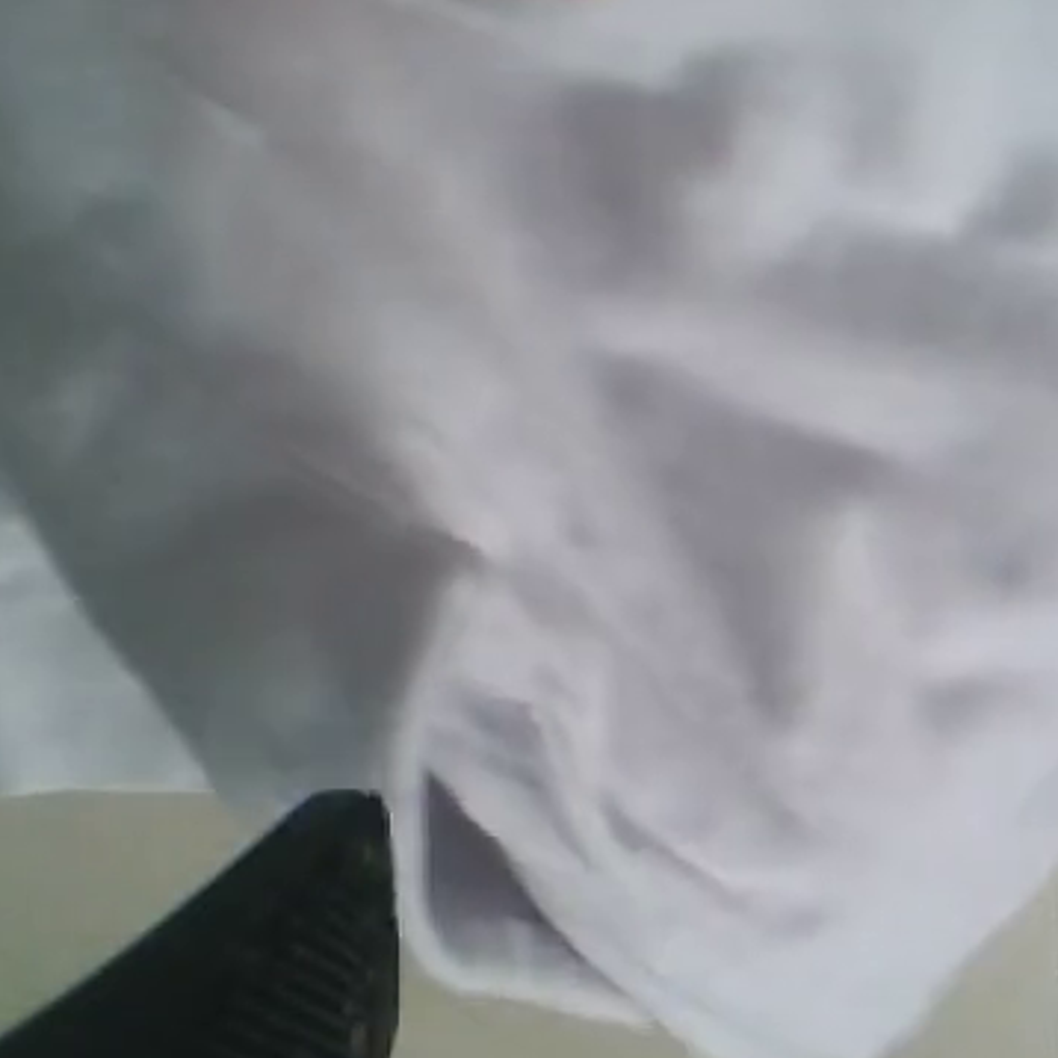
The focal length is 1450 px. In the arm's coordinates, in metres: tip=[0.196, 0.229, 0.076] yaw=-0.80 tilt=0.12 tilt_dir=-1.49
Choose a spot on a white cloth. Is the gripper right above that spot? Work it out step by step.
White cloth: pixel (725, 565)
Going straight down, the gripper lands at: (666, 483)
Offset right in the picture ≈ 0.009 m
Offset up in the picture ≈ -0.013 m
Picture right, in the arm's axes = (cos(yaw), sin(yaw)) = (cos(-0.80), sin(-0.80)) = (0.697, -0.717)
Picture up, in the arm's axes = (-sin(yaw), cos(yaw)) = (0.717, 0.697)
Move = offset right × picture right + offset up × picture up = 0.009 × (0.697, -0.717) + (-0.013) × (0.717, 0.697) = (-0.003, -0.016) m
New position = tip + move = (0.196, 0.229) + (-0.003, -0.016) = (0.193, 0.213) m
Distance to move = √((-0.003)² + (-0.016)²) = 0.016 m
Lined up (within 0.02 m)? 0.016 < 0.02, so yes
